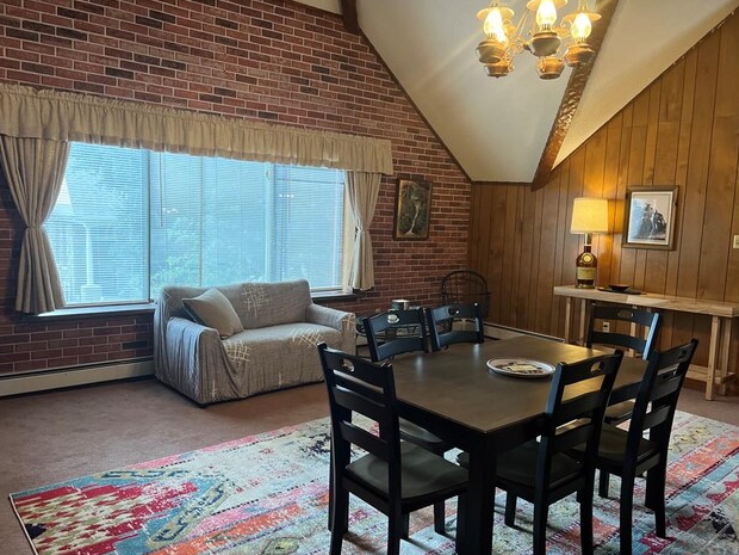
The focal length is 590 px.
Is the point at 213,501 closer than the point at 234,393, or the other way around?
the point at 213,501

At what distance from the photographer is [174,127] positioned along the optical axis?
449cm

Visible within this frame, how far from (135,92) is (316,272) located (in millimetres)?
2262

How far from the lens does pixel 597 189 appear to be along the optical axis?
5.60 metres

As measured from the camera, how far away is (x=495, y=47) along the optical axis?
8.83 feet

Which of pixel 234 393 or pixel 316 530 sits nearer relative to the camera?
pixel 316 530

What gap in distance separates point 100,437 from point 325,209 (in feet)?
9.82

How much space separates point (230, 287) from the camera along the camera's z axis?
15.6 ft

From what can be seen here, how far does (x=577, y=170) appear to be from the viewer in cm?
577

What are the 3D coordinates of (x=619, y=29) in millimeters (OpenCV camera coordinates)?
(1844, -1830, 4358)

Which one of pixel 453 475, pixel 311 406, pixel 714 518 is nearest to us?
pixel 453 475

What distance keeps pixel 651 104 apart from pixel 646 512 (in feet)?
12.2

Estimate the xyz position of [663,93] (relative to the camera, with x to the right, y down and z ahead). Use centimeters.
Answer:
(253, -158, 507)

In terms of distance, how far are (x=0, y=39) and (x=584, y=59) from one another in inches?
140

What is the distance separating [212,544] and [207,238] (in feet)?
9.87

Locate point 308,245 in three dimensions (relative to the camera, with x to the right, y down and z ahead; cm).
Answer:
(-58, -31, 565)

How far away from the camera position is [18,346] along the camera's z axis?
4.08 m

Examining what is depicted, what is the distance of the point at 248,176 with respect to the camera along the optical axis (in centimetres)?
515

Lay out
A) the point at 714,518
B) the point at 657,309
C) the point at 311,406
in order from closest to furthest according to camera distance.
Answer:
the point at 714,518, the point at 311,406, the point at 657,309

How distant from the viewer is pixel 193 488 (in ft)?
9.54

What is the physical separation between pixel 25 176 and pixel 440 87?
364cm

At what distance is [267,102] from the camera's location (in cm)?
503

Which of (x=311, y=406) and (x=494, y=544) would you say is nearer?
(x=494, y=544)
